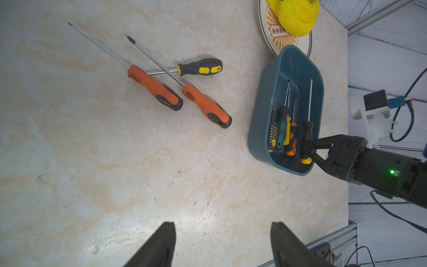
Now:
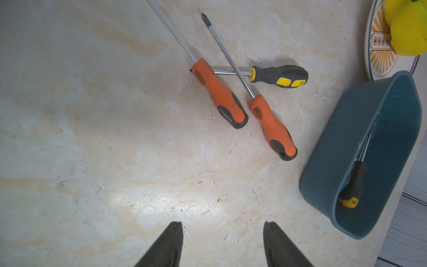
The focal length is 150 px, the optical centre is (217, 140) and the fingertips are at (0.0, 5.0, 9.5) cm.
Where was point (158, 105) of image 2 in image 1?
[109, 105]
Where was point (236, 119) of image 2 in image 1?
[172, 103]
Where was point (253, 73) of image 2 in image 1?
[178, 69]
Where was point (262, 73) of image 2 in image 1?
[185, 67]
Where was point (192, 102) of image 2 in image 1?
[136, 98]
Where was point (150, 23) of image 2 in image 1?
[89, 49]
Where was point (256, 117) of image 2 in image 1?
[191, 100]
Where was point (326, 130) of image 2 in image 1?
[256, 101]
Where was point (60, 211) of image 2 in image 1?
[42, 200]
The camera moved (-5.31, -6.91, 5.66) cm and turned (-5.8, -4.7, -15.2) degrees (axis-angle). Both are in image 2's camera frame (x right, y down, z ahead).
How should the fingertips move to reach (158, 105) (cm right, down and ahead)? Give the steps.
Same point in image 1: (109, 105)
Lens distortion: small
With the camera's turn undone = (109, 105) rotated by (5.8, 4.7, 15.2) degrees = (137, 65)
Shift in y = 65 − 105 = -40 px
Pixels from centre = 65 − 140 = -75 px
Depth = (focal length × move down − pixels from centre × move ahead) ÷ shift = (150 × (-6.91) − (-75) × 5.66) ÷ (-40) = (-1036.5 − (-424.5)) ÷ (-40) = -612 ÷ (-40) = 15.3 cm
Right of the camera ≈ -6.1 cm
Down from the camera ≈ -3.4 cm
From the fingertips = (right, down, depth) − fingertips = (-6.1, -3.4, 15.3) − (0.0, 5.0, 9.5) = (-6.1, -8.4, 5.8) cm
Between the fingers? no
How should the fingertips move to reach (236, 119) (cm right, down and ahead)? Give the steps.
Same point in image 1: (172, 103)
Lens distortion: small
With the camera's turn undone = (172, 103) rotated by (5.8, 4.7, 15.2) degrees = (197, 78)
Shift in y = 78 − 119 = -41 px
Pixels from centre = 78 − 140 = -62 px
Depth = (focal length × move down − pixels from centre × move ahead) ÷ shift = (150 × (-6.91) − (-62) × 5.66) ÷ (-41) = (-1036.5 − (-350.92)) ÷ (-41) = -685.58 ÷ (-41) = 16.7 cm
Right of the camera ≈ 2.1 cm
Down from the camera ≈ -2.1 cm
From the fingertips = (right, down, depth) − fingertips = (2.1, -2.1, 16.7) − (0.0, 5.0, 9.5) = (2.1, -7.1, 7.2) cm
Between the fingers? no
